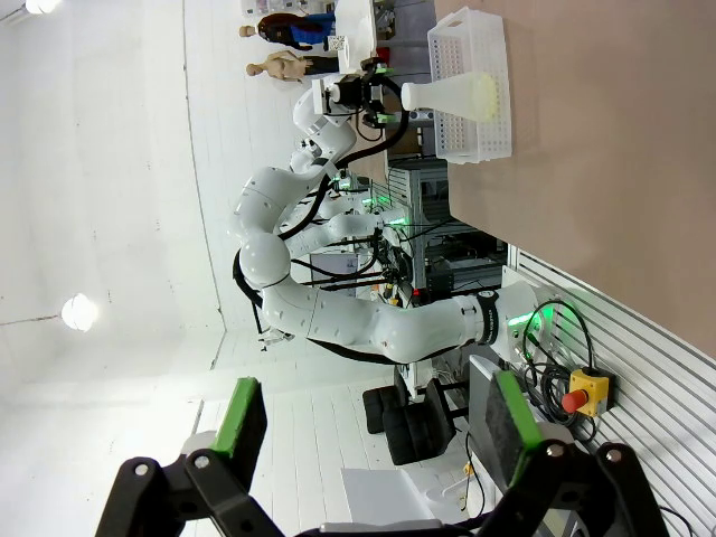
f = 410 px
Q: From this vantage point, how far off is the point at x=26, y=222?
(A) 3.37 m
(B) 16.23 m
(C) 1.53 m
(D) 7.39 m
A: A
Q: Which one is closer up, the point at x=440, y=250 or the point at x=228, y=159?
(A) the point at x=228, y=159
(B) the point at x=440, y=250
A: B
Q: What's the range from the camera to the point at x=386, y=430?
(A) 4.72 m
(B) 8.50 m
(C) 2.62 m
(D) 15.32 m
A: C
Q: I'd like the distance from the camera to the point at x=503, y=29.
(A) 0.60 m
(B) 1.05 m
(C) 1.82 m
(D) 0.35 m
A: A
